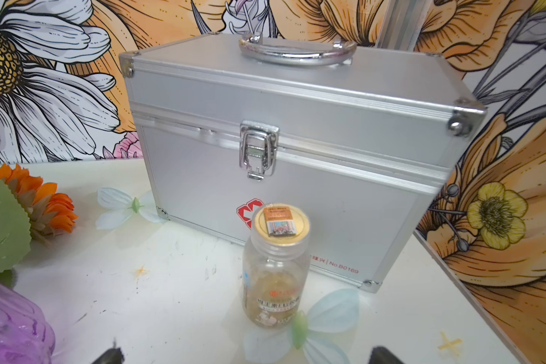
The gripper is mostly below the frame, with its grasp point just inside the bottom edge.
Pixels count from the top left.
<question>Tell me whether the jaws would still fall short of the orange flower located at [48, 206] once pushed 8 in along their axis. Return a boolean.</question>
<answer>False</answer>
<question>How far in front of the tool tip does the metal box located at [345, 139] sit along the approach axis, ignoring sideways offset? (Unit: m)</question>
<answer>0.110 m.</answer>
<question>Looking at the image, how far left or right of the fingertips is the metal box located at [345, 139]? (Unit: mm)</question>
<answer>Right: 65 mm.</answer>
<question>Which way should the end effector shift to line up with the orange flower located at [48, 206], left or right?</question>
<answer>Left.</answer>
